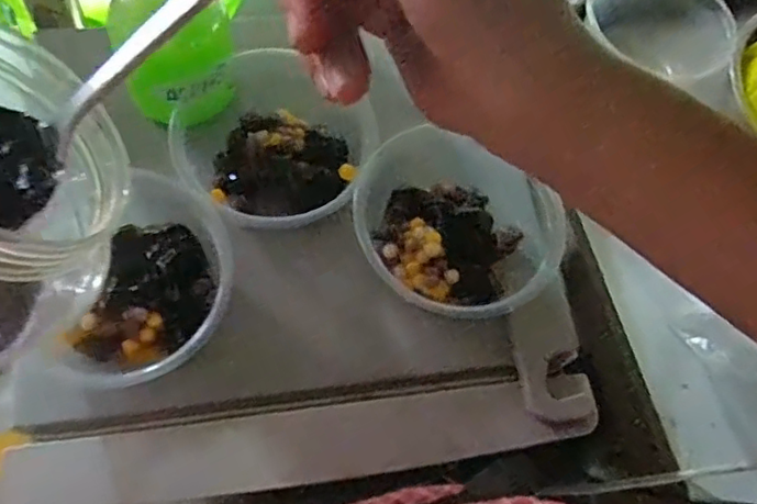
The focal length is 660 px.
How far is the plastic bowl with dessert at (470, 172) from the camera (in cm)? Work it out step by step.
Edge pixels: (362, 169), (547, 285)
Actual size ≈ 15.2 cm
Size in pixels = √((547 − 362)² + (285 − 169)²) = 218 px
Depth = focal length × actual size / size in pixels = 660 × 15.2 / 218 = 46.0 cm
